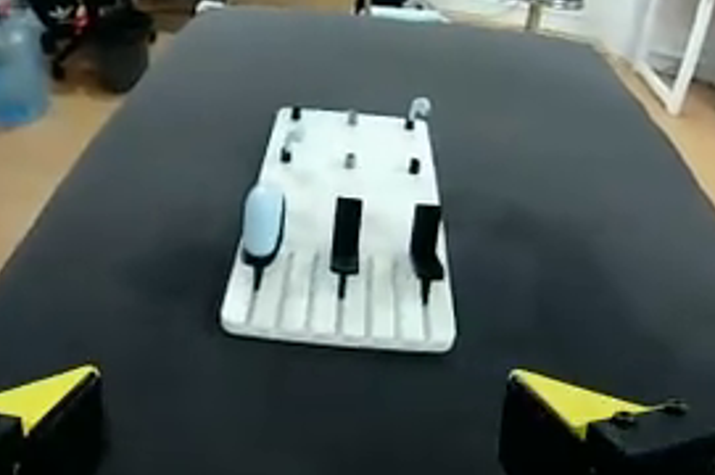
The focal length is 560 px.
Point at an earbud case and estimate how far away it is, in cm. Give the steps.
Location: (262, 222)
Opposite edges: (258, 268), (267, 184)
Size in the image = sqrt((267 - 258)^2 + (268 - 184)^2) = 84 px
Physical size ≈ 5.8 cm
Distance = focal length * physical size / size in the image = 560 * 5.8 / 84 = 38.7 cm
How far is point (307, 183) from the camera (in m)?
0.491
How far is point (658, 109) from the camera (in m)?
2.336
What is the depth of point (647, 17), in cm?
254.2
